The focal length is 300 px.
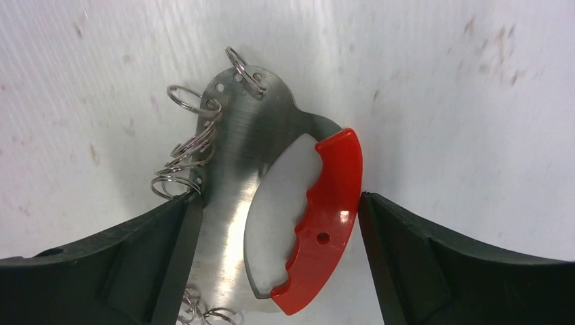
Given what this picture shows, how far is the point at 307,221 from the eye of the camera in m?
0.153

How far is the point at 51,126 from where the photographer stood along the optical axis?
139 millimetres

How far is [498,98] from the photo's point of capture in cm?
13.7

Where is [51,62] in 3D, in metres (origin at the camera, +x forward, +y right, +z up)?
(0.128, -0.103, 0.044)

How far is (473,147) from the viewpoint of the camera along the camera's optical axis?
0.481 ft

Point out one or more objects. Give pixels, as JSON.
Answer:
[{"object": "keyring", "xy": [196, 143]}]

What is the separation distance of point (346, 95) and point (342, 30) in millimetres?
28

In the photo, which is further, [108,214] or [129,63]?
[108,214]

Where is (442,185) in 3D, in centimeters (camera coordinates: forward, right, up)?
(15.4, 8.3, -1.3)

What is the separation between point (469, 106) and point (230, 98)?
0.369ft

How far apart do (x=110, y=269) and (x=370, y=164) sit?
4.66 inches

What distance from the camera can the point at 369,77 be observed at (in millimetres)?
133

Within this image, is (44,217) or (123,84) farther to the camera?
(44,217)

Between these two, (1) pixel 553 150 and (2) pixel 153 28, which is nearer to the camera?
(2) pixel 153 28

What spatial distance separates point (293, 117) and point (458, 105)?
7.8cm

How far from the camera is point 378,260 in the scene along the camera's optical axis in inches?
4.68

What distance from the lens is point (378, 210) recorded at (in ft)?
0.400

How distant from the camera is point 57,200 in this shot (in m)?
0.153
